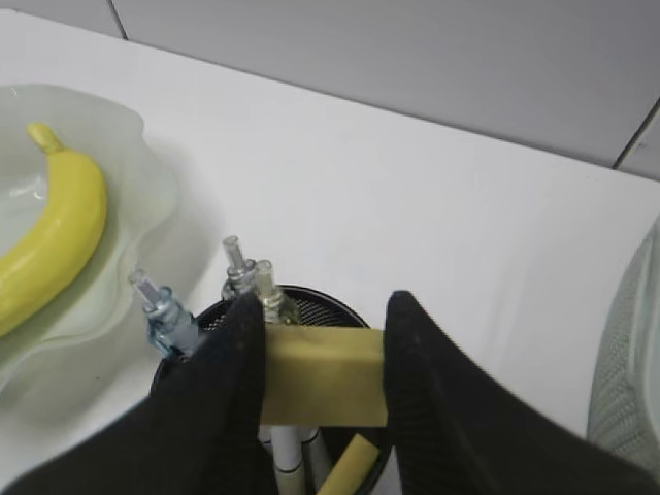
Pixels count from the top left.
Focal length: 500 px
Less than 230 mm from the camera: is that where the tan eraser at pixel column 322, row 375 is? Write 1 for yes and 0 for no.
1
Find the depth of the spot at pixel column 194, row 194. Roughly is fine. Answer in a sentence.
Looking through the camera, the spot at pixel column 194, row 194 is about 332 mm away.
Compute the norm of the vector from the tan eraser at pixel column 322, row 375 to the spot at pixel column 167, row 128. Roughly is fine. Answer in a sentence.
As the crow flies, the tan eraser at pixel column 322, row 375 to the spot at pixel column 167, row 128 is 301 mm.
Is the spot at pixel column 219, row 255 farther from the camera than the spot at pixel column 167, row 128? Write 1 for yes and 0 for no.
0
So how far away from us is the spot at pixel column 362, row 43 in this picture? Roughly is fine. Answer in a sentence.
The estimated depth of the spot at pixel column 362, row 43 from the camera is 346 mm.
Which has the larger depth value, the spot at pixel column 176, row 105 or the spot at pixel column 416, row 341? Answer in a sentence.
Between the spot at pixel column 176, row 105 and the spot at pixel column 416, row 341, the more distant from the lens is the spot at pixel column 176, row 105.
